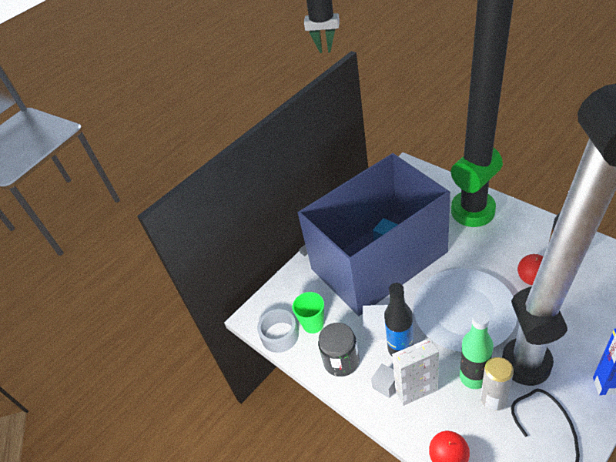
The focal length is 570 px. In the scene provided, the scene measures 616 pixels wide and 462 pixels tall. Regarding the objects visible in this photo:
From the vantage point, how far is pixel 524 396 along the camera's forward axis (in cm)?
118.2

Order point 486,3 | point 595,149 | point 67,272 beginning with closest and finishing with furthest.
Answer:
point 595,149
point 486,3
point 67,272

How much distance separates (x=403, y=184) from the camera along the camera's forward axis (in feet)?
4.823

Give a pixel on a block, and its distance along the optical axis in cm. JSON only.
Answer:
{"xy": [383, 380], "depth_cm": 121.4}

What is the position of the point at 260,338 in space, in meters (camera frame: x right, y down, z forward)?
(-0.112, 0.255, 1.344)

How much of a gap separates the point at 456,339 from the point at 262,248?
0.657 m

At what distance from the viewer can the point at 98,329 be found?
2.317 metres

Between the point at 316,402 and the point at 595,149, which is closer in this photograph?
the point at 595,149

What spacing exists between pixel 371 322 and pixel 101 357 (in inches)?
53.42

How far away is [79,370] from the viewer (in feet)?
7.201

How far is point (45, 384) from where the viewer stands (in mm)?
2176

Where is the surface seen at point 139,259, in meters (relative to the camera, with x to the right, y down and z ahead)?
(-0.758, 0.127, 2.550)

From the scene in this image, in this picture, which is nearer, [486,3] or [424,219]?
[486,3]

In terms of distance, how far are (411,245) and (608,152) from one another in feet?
2.088

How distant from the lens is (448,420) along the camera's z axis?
3.874 feet

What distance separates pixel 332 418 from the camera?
1.907m

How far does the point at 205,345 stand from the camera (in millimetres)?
2184

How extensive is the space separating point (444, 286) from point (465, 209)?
0.245 metres

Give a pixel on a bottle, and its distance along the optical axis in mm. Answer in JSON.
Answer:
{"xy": [476, 352], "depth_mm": 1113}
